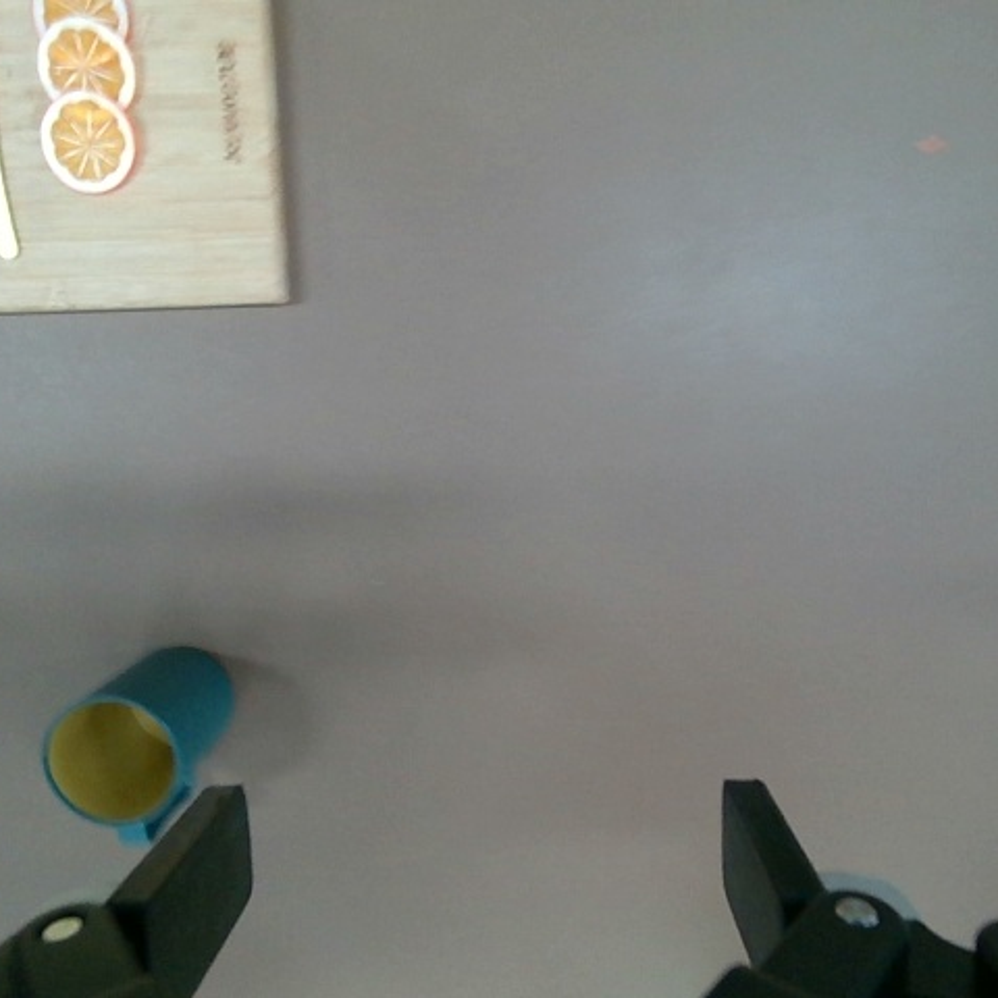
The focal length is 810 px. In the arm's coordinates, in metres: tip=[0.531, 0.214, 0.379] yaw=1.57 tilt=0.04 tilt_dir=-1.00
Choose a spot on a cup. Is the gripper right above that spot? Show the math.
Cup: pixel (125, 749)
Where the gripper would land: (536, 514)
Gap right in the picture ≈ -0.263 m
Gap up in the picture ≈ -0.144 m
Picture right, in the arm's axes = (cos(yaw), sin(yaw)) = (cos(1.57), sin(1.57)) = (0.001, 1.000)
Picture up, in the arm's axes = (-sin(yaw), cos(yaw)) = (-1.000, 0.001)
Move = gap right × picture right + gap up × picture up = -0.263 × (0.001, 1.000) + (-0.144) × (-1.000, 0.001) = (0.144, -0.263) m
New position = tip + move = (0.531, 0.214) + (0.144, -0.263) = (0.675, -0.049) m
Length of the move = √(0.144² + (-0.263)²) = 0.300 m
Lined up (within 0.02 m)? 0.300 ≥ 0.02, so no
